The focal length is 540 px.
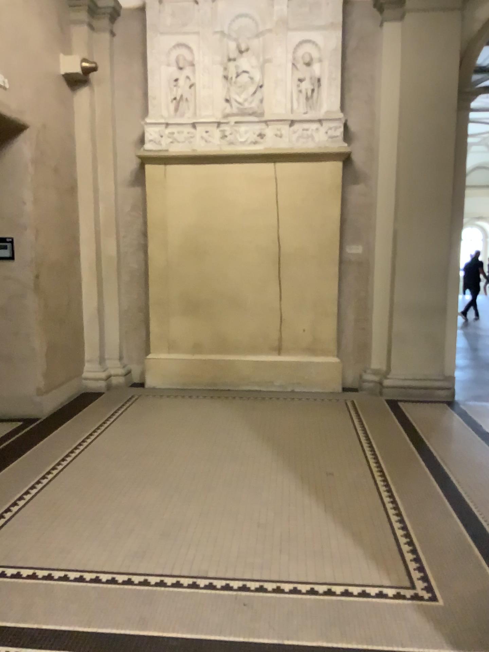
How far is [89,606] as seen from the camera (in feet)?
7.85

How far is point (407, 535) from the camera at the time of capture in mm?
2963

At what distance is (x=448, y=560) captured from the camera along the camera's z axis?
2.74 m

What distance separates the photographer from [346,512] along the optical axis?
3.23 metres

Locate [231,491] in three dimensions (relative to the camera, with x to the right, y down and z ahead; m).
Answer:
(-0.08, 1.14, 3.52)

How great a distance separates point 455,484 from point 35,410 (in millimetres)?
3634

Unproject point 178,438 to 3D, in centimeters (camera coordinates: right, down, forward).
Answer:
(-55, 100, 451)

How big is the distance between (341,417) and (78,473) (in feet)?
7.91

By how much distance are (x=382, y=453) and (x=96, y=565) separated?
2323 millimetres

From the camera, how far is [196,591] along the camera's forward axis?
8.23 ft

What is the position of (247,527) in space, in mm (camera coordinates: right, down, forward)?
(21, 1195, 3072)

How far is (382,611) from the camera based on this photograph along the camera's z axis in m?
2.36

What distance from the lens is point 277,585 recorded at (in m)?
2.54

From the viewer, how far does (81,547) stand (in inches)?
112

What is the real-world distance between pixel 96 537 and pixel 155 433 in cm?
168

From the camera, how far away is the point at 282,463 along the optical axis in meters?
3.98
